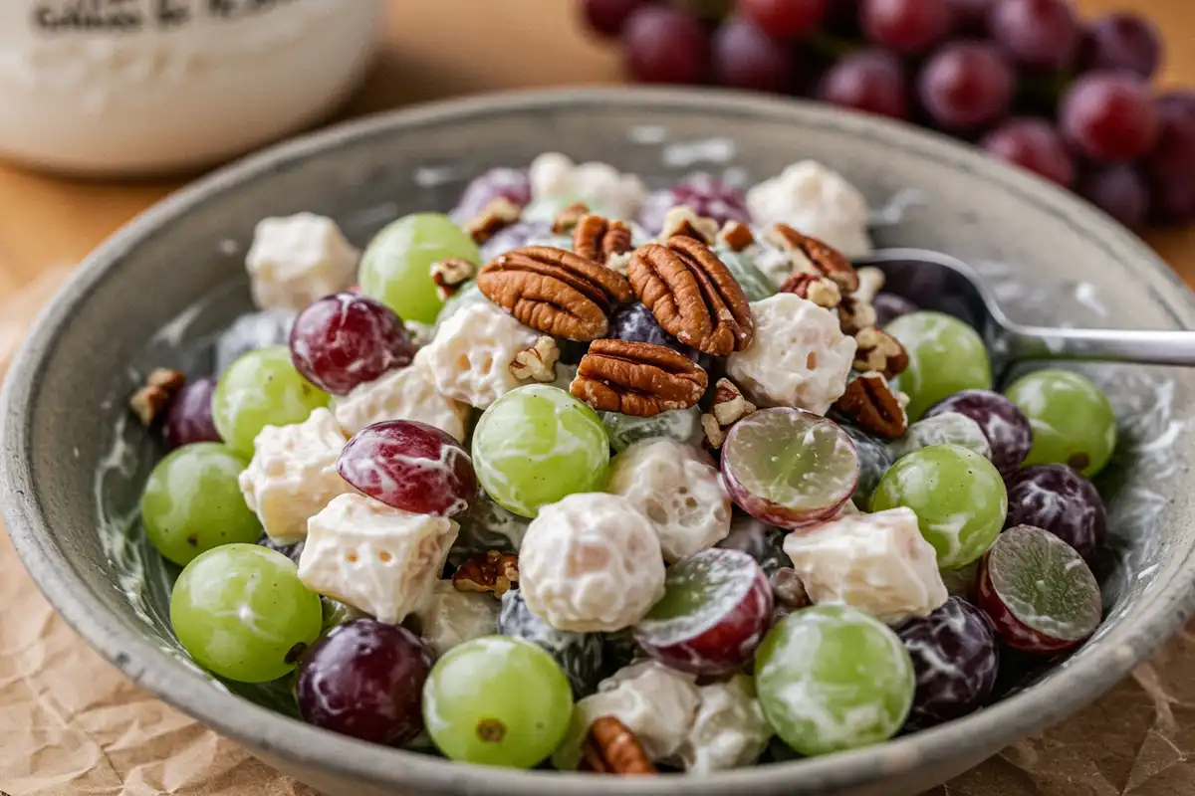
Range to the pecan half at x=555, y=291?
29.8 centimeters.
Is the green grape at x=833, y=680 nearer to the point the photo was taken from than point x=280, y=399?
Yes.
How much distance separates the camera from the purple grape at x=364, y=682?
27.0 centimeters.
